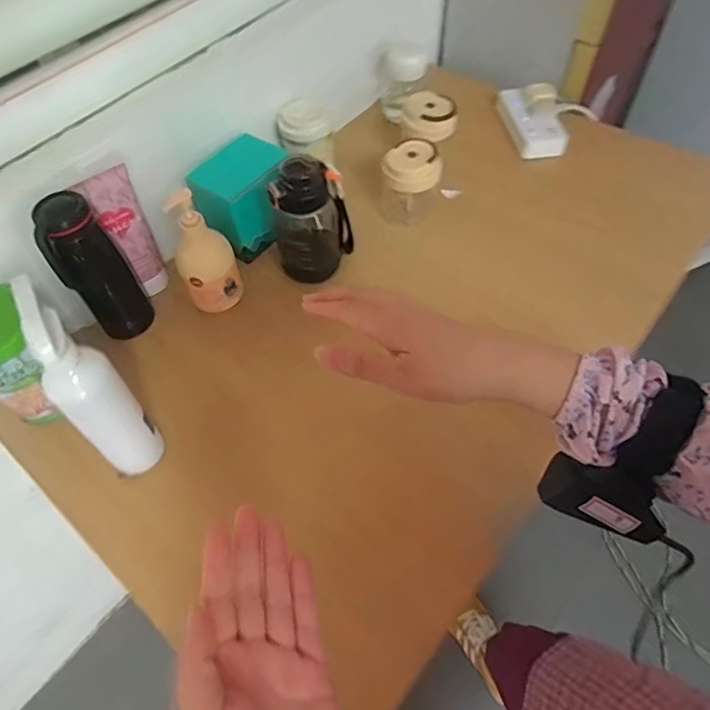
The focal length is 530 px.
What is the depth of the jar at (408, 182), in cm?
78.2
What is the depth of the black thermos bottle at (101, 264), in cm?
66.3
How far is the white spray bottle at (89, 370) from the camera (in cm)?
53.3
